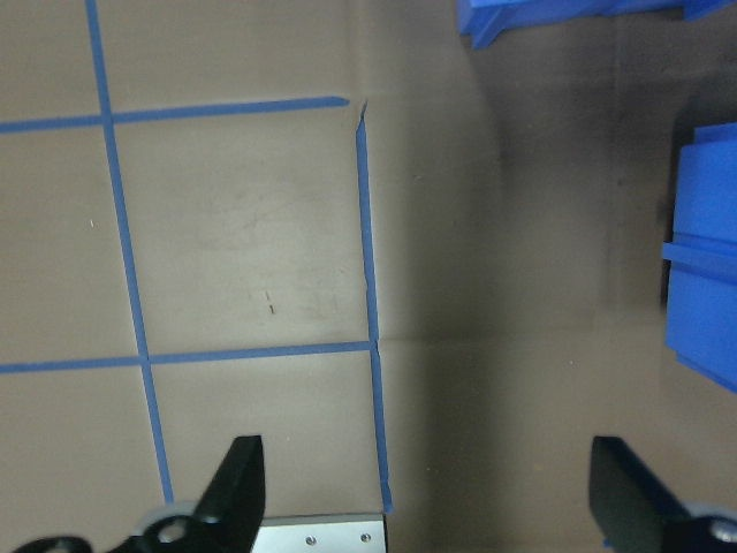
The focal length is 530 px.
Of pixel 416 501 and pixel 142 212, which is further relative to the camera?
pixel 416 501

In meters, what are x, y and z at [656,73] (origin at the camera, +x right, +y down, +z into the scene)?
(0.258, -0.185, 0.484)

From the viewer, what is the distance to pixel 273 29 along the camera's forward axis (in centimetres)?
48.6

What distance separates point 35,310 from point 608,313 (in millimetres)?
582

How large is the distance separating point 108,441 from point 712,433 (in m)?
0.638

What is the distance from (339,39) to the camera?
0.487 meters

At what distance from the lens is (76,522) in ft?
1.952

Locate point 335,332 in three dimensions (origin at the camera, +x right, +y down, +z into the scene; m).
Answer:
(-0.038, 0.056, 0.543)

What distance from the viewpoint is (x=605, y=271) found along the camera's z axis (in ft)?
1.711

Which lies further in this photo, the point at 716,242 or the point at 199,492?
the point at 199,492

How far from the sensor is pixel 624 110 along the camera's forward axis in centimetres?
49.1

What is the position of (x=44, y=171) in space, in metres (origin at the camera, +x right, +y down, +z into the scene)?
(-0.321, -0.103, 0.518)

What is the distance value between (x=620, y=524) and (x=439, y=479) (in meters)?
0.478

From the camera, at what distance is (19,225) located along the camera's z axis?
1.739 ft

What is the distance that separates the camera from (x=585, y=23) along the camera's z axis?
0.477 meters

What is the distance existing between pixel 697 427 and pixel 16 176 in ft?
2.398

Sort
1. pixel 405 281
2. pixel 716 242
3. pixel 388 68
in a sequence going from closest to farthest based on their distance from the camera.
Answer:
pixel 716 242, pixel 388 68, pixel 405 281

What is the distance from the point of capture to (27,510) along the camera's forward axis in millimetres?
594

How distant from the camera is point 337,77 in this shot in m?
0.493

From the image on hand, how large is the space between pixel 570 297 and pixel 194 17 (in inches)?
17.48

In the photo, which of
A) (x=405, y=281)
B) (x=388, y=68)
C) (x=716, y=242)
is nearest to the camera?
(x=716, y=242)

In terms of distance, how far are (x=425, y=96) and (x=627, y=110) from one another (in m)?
0.186

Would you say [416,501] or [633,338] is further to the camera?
[416,501]
